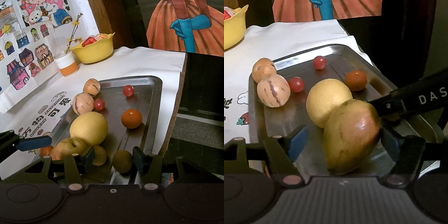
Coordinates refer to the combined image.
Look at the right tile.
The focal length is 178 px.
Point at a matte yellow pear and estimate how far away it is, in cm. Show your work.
Position in the image: (327, 99)
Endpoints: (309, 117), (343, 82)
Apparent size = √((343 - 309)² + (117 - 82)²) = 49 px
Actual size ≈ 5.6 cm
Distance = focal length × actual size / apparent size = 178 × 5.6 / 49 = 20.3 cm
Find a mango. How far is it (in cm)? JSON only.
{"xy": [352, 137], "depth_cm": 12.8}
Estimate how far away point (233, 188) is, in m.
0.046
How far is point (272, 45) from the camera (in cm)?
44.7
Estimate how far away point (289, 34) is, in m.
0.504
